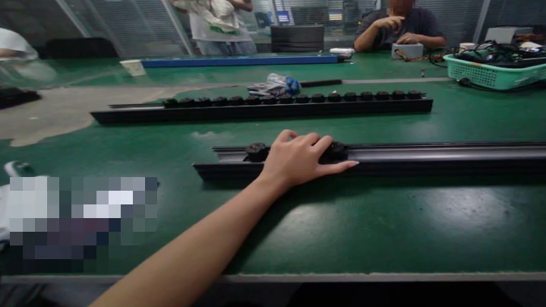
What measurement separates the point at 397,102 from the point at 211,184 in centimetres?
48.3

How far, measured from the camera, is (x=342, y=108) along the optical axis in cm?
59.0

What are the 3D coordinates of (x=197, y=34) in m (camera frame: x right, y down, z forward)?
(-0.502, -1.089, 1.772)

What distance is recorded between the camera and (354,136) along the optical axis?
499 millimetres

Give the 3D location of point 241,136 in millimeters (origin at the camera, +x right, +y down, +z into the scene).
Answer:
(-66, -54, 601)

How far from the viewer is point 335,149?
1.193 feet

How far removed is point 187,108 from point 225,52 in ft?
4.522

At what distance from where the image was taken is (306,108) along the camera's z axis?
0.622 meters

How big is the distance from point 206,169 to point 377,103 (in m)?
0.428

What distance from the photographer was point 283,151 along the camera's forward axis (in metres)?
0.360

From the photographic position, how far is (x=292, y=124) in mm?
605

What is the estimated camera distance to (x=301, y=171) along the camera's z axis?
0.346 meters

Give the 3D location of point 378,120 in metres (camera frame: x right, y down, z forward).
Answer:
(0.255, -0.106, 0.542)

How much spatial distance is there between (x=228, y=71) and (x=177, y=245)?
4.253 feet

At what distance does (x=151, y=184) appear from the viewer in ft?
1.581

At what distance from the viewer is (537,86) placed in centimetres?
53.4
